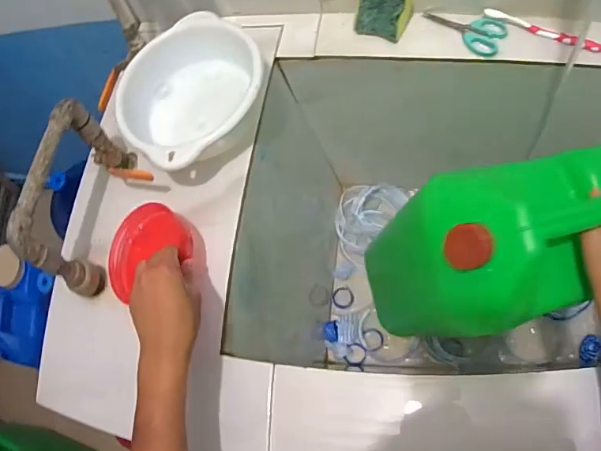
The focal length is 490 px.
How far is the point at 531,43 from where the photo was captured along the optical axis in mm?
581

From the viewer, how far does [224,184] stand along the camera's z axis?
0.614m

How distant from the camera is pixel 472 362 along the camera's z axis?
2.719 feet

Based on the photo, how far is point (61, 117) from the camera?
508 mm

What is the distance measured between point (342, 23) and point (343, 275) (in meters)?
0.492

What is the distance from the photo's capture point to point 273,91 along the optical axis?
2.194 ft

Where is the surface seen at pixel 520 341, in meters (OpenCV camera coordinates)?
(0.397, 0.233, 0.833)

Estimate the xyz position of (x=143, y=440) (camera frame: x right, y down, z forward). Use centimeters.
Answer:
(-15.2, 20.0, 40.4)

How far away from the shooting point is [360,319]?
900 millimetres

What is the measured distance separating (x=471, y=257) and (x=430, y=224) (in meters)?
0.070

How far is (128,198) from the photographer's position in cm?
63.3

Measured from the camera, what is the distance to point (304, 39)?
0.667 meters

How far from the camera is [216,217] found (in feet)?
1.971

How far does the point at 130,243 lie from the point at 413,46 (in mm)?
461

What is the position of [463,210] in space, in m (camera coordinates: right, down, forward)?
(0.139, -0.011, 0.401)
